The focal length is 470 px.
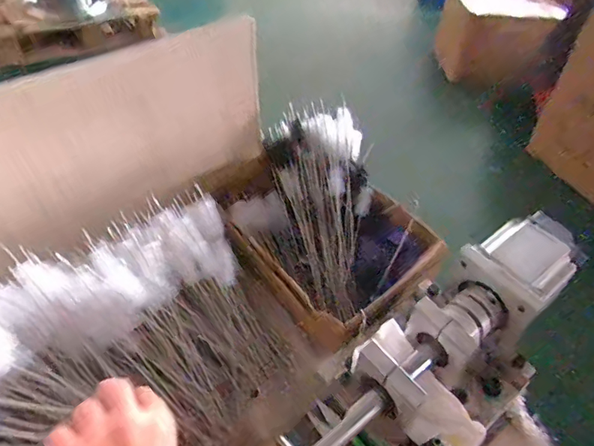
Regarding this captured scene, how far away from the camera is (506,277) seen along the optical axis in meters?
0.426

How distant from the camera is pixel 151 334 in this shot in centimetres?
47.8

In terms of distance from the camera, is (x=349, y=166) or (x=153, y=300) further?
(x=349, y=166)

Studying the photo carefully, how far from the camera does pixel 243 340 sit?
1.714ft

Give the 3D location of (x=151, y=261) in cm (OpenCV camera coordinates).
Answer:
(-14.7, 3.9, 49.0)

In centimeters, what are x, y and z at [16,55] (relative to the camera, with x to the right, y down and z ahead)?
(-134.2, -80.0, 234.5)

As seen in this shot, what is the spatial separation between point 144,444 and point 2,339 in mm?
157

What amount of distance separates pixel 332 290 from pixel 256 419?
0.173 m

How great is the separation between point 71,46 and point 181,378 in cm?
249.1

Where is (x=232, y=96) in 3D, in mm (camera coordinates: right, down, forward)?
(-80, -159, 598)

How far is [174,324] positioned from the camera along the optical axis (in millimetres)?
493

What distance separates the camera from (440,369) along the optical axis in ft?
1.392

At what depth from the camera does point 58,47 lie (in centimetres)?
242.7

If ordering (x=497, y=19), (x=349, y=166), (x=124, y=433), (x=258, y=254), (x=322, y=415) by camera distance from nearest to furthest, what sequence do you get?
(x=124, y=433), (x=322, y=415), (x=258, y=254), (x=349, y=166), (x=497, y=19)

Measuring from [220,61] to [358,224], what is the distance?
0.262 meters

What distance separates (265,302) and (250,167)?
190 millimetres

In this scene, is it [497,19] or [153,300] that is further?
[497,19]

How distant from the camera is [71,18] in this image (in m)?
2.537

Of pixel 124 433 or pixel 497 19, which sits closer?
pixel 124 433

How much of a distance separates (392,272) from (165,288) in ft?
0.867

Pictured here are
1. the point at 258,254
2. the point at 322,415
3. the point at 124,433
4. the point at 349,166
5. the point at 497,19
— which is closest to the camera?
the point at 124,433

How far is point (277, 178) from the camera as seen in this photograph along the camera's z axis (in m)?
0.640

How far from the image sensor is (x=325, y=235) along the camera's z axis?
60.9 centimetres
